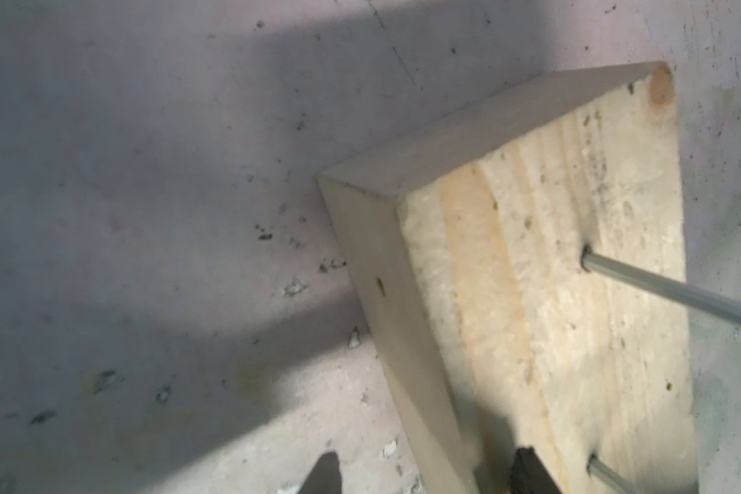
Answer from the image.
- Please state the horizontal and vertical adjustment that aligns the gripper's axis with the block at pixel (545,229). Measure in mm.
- 25 mm to the right, then 43 mm up
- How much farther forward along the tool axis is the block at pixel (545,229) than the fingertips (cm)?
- 1.7 cm
